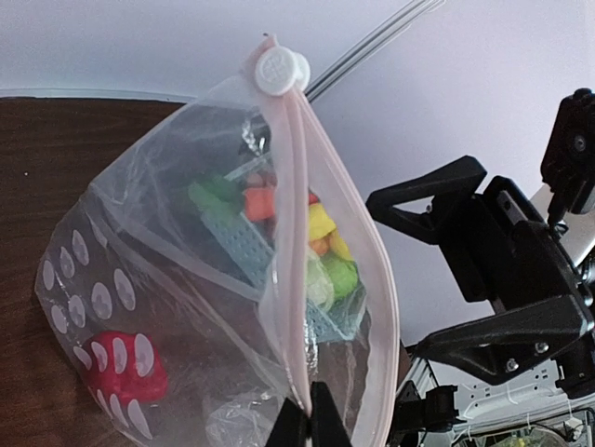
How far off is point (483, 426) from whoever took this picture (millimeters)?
~651 mm
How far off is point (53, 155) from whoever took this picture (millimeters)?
~309 mm
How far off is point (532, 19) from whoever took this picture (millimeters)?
~442 mm
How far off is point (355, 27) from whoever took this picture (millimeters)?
~595 mm
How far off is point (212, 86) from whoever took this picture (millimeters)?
~571 mm
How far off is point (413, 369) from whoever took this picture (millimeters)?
~677 mm
